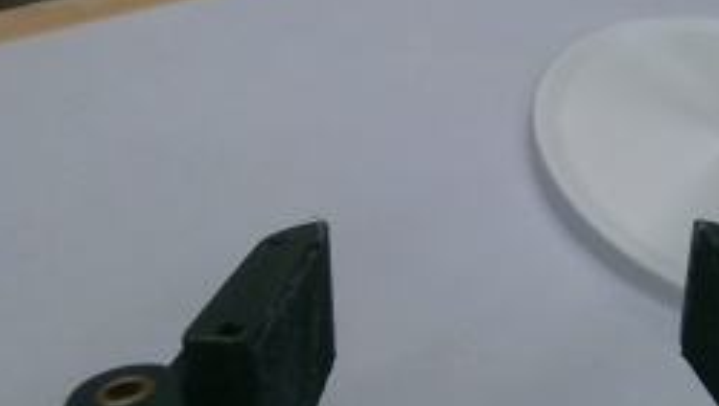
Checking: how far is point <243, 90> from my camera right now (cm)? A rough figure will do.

Point <243, 90> sits about 33 cm away.

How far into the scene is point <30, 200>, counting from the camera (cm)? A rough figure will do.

About 28 cm from the camera.

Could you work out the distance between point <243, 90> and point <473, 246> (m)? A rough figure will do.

0.15 m or so.

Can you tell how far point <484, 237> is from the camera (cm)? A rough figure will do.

It's roughly 25 cm from the lens.

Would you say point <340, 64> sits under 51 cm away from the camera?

yes

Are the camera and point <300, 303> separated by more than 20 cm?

no

